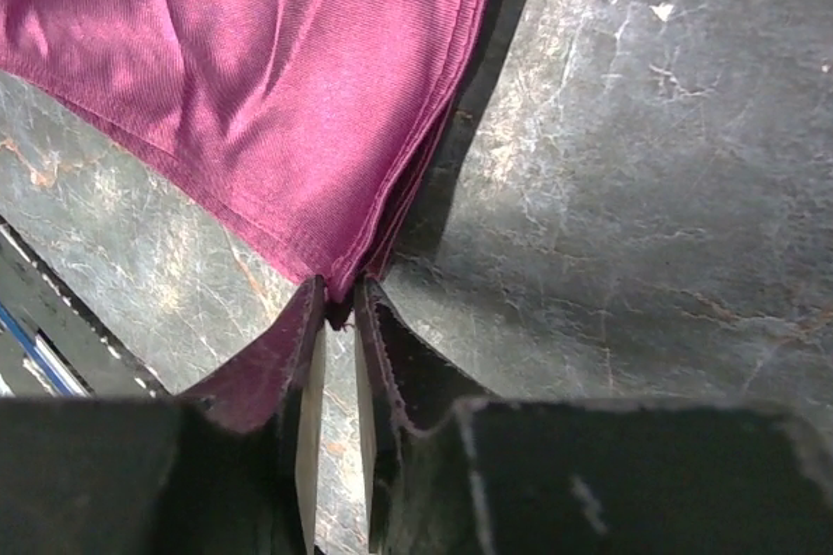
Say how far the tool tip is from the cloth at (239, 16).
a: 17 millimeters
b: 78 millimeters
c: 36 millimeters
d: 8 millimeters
b: 78 millimeters
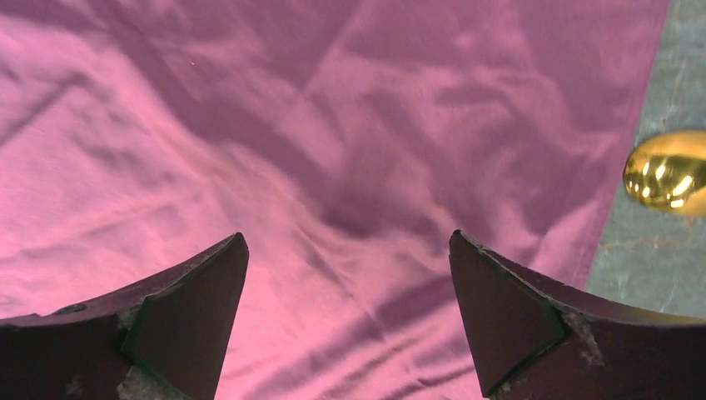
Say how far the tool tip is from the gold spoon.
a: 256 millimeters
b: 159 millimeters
b: 159 millimeters
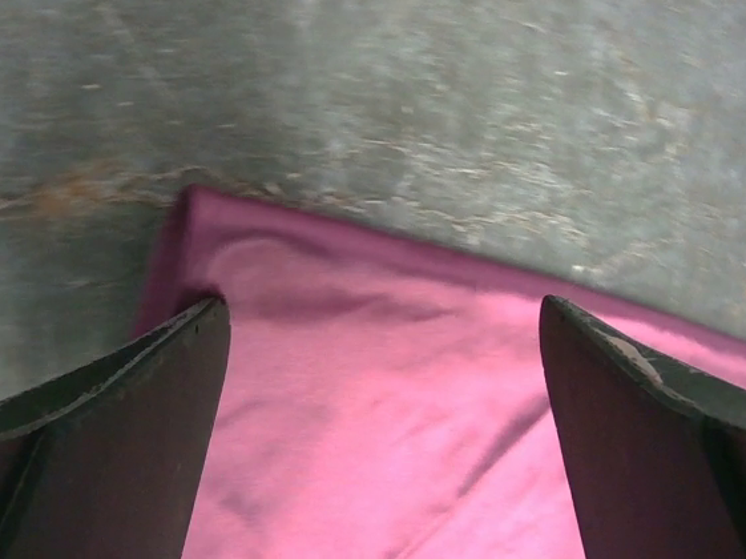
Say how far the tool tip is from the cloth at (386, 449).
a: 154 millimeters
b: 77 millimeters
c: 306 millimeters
b: 77 millimeters
